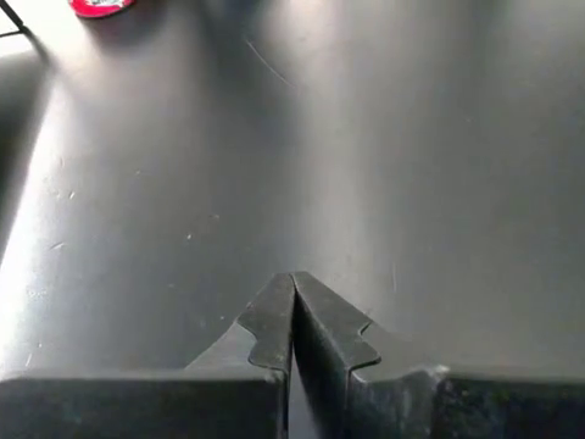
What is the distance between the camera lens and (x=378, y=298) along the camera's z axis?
8.12 inches

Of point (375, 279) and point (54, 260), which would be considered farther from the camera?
point (54, 260)

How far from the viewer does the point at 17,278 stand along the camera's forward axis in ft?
0.785

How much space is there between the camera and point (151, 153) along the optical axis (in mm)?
267

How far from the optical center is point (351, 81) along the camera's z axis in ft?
0.886

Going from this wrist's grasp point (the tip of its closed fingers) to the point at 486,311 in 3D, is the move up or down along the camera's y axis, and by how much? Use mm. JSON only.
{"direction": "down", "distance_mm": 24}

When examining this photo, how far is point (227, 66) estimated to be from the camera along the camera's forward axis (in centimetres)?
29.3

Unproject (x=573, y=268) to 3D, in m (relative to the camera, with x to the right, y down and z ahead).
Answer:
(0.135, 0.024, 0.201)

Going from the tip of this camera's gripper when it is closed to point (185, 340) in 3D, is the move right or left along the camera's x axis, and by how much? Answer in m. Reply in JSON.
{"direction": "left", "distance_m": 0.059}

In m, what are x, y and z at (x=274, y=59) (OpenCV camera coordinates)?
(-0.013, -0.117, 0.289)

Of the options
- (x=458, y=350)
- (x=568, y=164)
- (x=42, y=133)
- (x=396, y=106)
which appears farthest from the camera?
(x=42, y=133)

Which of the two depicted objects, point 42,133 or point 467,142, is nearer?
point 467,142

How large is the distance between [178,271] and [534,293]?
7.29 inches

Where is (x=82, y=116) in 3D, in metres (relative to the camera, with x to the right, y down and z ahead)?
(-0.163, -0.080, 0.293)

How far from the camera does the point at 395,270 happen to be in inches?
8.33

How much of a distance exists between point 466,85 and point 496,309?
13.9cm

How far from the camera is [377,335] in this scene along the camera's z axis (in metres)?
0.070

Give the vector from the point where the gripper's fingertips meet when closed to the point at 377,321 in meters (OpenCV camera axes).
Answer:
(0.041, 0.031, 0.092)

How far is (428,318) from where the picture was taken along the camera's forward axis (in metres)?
0.199

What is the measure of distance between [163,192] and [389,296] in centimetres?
15.2

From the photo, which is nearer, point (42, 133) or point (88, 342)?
point (88, 342)

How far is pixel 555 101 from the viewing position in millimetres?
242

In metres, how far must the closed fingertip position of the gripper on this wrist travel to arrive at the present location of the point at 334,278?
0.107

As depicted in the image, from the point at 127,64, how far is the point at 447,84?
0.242 metres

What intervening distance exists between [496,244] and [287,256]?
0.108 metres

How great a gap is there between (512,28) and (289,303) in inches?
10.84

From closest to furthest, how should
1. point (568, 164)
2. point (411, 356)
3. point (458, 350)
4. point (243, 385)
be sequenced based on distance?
point (243, 385)
point (411, 356)
point (458, 350)
point (568, 164)
